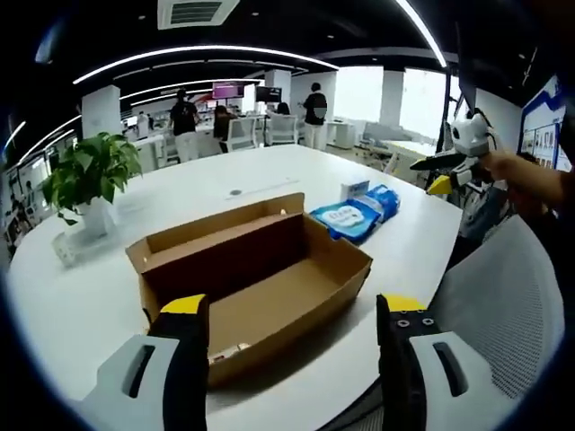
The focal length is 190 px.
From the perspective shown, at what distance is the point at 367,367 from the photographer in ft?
0.580

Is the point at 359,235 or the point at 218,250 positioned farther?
the point at 359,235

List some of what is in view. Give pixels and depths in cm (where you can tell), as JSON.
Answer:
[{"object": "blue wipes pack", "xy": [345, 219], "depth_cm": 42.3}, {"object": "potted plant", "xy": [89, 175]}, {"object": "white table", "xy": [99, 296]}, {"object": "grey mesh chair", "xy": [503, 304]}, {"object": "brown cardboard shoe box", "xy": [269, 292], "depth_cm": 28.9}]

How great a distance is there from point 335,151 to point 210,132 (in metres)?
2.954

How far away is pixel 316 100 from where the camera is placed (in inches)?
119.79

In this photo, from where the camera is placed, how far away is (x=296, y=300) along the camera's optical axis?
27.7 cm

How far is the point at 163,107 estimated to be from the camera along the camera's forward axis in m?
4.463

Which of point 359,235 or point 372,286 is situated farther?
point 359,235

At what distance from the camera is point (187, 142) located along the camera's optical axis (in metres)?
2.350

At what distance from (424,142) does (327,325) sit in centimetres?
501.1

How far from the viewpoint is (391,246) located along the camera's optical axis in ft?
1.298

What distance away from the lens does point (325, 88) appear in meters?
5.293

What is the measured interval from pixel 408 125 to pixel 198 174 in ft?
16.549

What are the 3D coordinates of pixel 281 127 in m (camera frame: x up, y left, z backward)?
(1.605, 0.233, -3.261)

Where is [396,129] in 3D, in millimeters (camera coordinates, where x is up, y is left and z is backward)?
(2076, -2531, -3876)

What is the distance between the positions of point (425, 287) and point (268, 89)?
4176 mm

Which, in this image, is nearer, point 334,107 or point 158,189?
point 158,189

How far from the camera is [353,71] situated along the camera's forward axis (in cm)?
438.7
